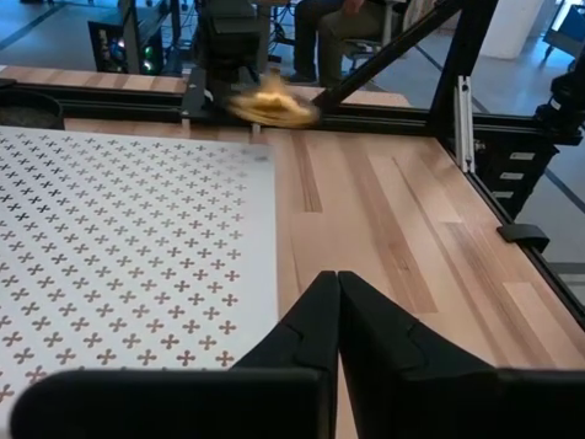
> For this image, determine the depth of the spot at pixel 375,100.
Depth: 806 millimeters.
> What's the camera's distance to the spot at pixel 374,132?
Somewhere near 712 millimeters.
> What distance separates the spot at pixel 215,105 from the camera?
The spot at pixel 215,105 sits about 641 millimeters away.
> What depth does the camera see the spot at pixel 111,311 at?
That's 197 millimeters.
